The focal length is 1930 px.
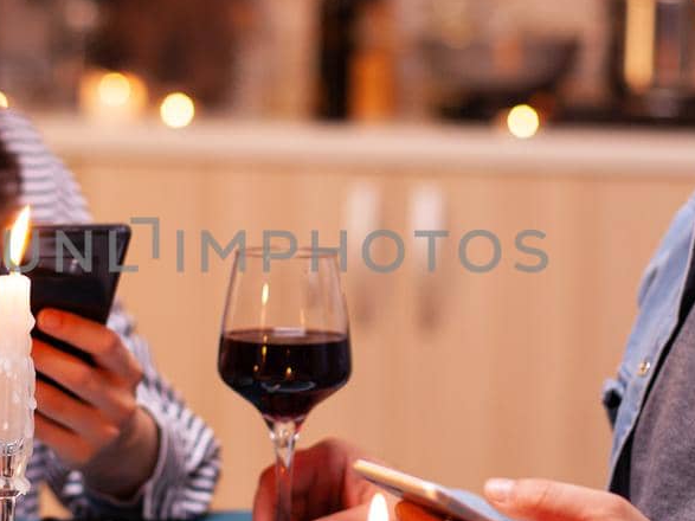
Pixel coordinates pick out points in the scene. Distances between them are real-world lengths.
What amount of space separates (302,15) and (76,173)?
2.69 feet

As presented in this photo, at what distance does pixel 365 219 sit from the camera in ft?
12.8

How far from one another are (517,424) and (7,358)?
8.89ft

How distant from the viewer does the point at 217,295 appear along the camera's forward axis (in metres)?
4.00

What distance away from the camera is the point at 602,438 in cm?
394

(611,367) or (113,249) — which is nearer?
(113,249)

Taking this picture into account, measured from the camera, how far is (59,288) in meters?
1.54

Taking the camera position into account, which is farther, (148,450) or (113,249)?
(148,450)

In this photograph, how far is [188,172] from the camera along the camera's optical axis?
4.00m

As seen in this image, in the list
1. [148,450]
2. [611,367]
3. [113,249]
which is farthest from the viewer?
[611,367]

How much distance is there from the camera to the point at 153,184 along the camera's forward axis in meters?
4.01

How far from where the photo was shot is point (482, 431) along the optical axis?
396 centimetres

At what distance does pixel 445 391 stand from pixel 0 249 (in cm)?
194

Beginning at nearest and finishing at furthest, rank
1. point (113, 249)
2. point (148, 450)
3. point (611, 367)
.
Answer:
1. point (113, 249)
2. point (148, 450)
3. point (611, 367)

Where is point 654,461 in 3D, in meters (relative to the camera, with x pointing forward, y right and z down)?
(1.74, 0.27, 0.18)

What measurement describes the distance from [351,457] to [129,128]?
260 centimetres

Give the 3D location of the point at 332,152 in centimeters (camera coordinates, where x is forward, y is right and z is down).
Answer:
(395, -3, -22)

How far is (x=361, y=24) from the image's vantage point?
14.5 feet

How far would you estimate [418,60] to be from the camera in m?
4.57

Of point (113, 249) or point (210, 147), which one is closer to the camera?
point (113, 249)

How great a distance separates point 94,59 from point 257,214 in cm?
82

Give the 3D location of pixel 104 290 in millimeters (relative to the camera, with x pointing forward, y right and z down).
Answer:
(1561, -197, 25)

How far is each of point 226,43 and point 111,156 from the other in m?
0.68
